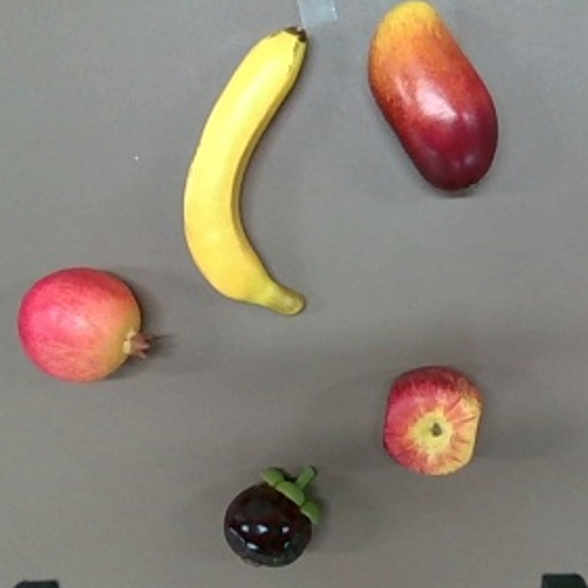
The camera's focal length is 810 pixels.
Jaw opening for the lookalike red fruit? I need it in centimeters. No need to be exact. 8
